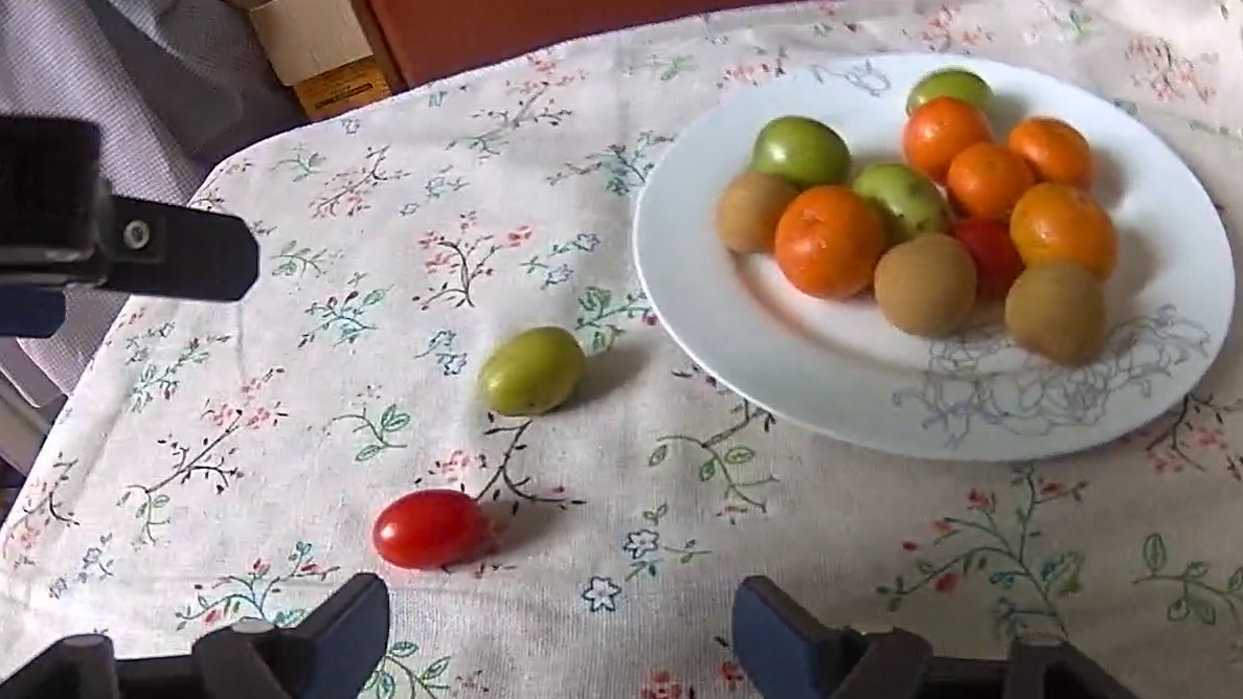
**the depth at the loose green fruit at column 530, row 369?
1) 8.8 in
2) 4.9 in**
1) 8.8 in

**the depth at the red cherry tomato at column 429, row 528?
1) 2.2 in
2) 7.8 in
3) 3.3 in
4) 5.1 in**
2) 7.8 in

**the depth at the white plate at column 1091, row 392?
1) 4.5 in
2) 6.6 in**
2) 6.6 in

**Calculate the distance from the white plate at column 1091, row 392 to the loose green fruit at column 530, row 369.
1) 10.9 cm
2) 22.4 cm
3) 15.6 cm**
3) 15.6 cm

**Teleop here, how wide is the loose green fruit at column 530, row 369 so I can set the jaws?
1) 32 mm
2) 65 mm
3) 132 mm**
1) 32 mm

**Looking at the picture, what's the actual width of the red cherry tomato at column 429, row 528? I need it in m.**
0.021 m

